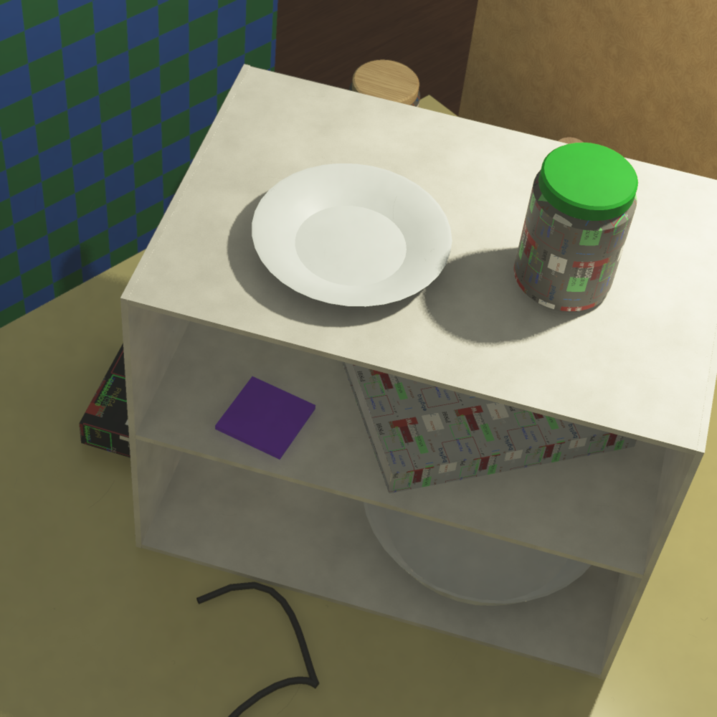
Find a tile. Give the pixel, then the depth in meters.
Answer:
[265,417], 1.284 meters

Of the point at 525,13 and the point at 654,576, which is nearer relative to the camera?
the point at 654,576

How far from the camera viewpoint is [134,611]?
53.52 inches

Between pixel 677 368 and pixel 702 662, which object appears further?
pixel 702 662

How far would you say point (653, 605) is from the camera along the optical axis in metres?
1.409

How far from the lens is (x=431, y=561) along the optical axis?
140.9 centimetres

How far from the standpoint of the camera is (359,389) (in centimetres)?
130.0

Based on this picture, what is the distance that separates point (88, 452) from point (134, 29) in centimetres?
65.7

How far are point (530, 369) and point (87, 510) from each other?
51.5cm

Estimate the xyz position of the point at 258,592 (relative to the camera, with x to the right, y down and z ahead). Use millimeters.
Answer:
(-94, 219, 1383)

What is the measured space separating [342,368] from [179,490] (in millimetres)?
228

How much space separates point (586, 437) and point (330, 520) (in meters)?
0.291

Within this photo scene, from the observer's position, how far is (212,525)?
4.658 feet

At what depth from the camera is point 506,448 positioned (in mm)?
1254

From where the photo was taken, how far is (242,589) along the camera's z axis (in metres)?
1.381

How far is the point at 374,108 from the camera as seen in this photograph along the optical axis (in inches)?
51.36

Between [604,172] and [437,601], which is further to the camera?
[437,601]

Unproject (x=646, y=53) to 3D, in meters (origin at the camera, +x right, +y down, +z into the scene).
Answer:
(0.324, -0.343, 1.661)

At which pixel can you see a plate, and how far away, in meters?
[351,234], 1.196 meters
